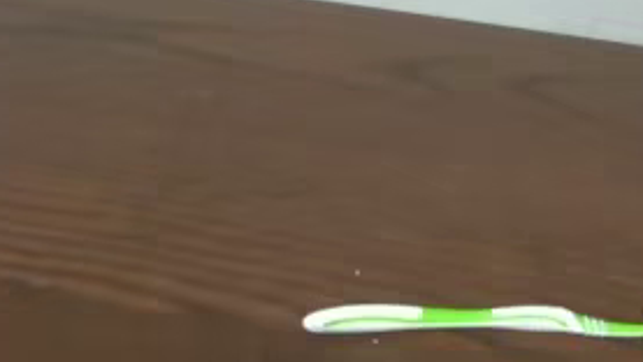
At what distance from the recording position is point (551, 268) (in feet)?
1.190

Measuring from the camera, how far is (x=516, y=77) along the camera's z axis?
0.522m

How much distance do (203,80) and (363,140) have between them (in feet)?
0.391

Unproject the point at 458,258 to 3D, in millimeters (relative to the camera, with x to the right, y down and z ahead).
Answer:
(67, 38, 367)

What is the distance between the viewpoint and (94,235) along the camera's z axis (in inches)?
14.86

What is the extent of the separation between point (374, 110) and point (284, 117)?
5.7 centimetres

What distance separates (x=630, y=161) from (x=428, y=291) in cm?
17.8

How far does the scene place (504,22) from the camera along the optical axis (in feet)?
1.933

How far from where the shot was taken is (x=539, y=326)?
32.9 cm

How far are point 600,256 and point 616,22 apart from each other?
27.6 cm

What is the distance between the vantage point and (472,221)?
39.1 cm

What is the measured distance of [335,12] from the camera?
1.963ft

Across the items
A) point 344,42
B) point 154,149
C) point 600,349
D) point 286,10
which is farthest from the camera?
point 286,10

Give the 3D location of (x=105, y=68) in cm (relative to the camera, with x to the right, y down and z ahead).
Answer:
(-13.4, -7.2, 50.8)

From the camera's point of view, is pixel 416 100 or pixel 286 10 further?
pixel 286 10

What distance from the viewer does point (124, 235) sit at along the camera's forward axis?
37.8 cm

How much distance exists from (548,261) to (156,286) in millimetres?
184

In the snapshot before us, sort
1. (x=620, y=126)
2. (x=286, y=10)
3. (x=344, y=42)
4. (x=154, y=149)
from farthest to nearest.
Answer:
1. (x=286, y=10)
2. (x=344, y=42)
3. (x=620, y=126)
4. (x=154, y=149)

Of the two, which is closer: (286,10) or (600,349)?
(600,349)

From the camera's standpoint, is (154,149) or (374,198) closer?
(374,198)

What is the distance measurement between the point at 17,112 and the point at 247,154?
134 mm

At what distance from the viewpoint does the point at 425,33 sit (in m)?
0.575

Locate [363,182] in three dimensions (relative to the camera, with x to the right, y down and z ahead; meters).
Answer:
(0.024, 0.000, 0.418)
